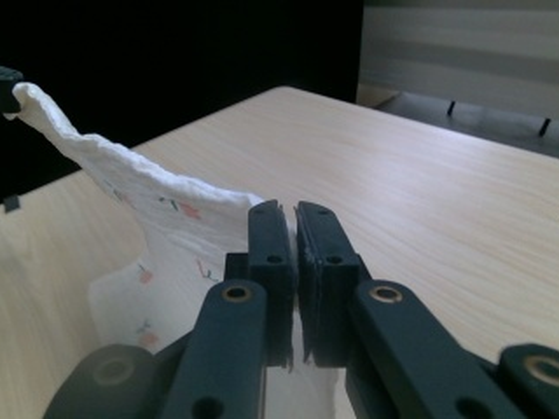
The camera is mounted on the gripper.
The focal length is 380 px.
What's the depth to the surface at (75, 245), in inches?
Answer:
16.8 inches
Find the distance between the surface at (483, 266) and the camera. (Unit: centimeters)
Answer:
33.7 centimeters
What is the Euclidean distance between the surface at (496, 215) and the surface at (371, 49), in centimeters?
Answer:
167.0 centimeters
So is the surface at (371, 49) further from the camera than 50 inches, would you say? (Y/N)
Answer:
Y
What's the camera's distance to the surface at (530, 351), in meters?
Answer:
0.059 meters
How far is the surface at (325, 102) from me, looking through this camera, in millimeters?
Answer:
674 millimeters
